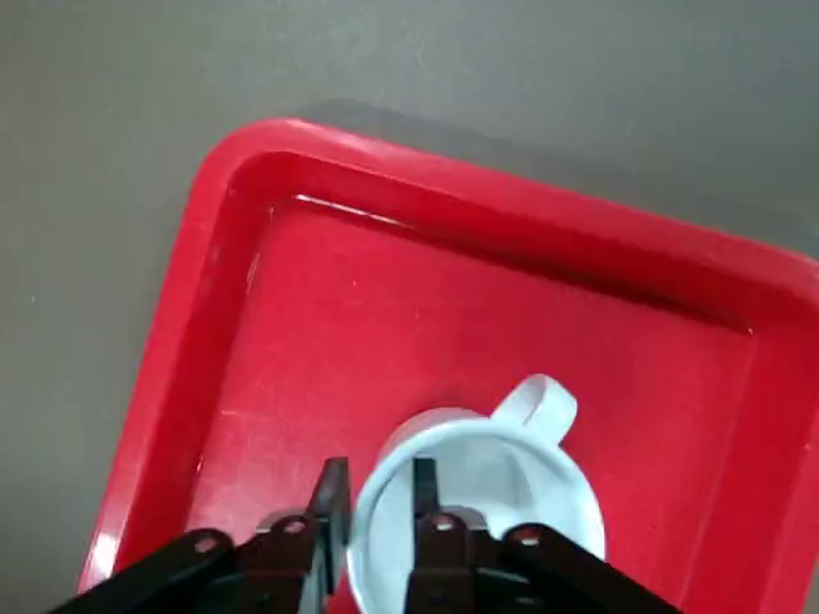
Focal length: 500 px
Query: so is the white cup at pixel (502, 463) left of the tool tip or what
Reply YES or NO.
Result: NO
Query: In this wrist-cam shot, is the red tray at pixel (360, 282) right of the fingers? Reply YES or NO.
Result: NO
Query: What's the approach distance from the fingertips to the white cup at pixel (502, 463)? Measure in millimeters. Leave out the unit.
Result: 30
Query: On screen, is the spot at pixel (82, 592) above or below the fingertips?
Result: below
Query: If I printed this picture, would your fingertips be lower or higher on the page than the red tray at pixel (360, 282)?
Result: lower
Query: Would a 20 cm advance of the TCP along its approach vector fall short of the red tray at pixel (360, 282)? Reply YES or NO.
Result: NO
